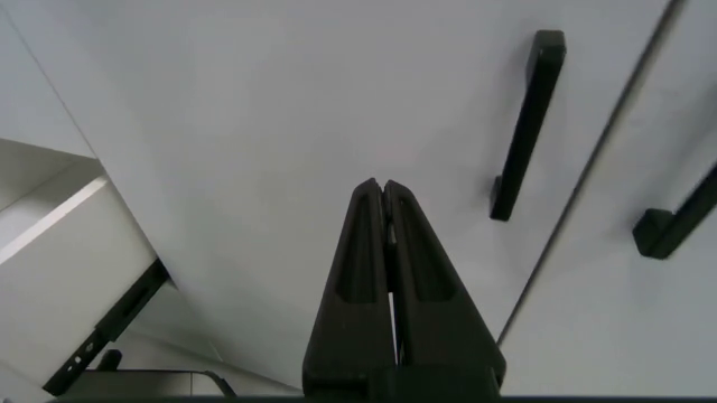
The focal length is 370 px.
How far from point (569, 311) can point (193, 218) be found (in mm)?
313

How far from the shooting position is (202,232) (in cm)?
34.0

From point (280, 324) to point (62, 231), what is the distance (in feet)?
0.770

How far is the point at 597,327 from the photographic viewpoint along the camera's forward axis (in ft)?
0.827

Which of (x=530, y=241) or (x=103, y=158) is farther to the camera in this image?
(x=103, y=158)

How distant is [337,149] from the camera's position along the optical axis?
0.711 feet

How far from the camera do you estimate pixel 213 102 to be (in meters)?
0.226

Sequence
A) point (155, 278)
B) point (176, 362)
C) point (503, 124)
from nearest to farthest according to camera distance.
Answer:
1. point (503, 124)
2. point (155, 278)
3. point (176, 362)

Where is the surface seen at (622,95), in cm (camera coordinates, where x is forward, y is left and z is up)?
(15.1, -10.9, 4.6)

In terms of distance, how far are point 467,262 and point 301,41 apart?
0.170 meters

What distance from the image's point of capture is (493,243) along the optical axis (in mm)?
226

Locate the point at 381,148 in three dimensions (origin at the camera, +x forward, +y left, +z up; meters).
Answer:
(0.205, -0.012, 0.032)

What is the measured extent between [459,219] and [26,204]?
26.22 inches

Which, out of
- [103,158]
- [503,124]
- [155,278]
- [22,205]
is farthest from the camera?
[22,205]

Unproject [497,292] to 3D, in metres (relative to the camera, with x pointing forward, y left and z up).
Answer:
(0.256, -0.096, -0.062)

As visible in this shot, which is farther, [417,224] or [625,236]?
[625,236]

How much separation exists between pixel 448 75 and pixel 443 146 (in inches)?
1.51

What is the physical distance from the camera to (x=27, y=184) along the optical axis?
1.836 ft

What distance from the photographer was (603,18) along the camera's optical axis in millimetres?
134

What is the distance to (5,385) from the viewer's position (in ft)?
1.079

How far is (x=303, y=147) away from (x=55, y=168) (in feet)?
1.958

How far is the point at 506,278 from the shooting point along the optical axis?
243 millimetres

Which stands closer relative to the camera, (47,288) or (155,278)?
(47,288)
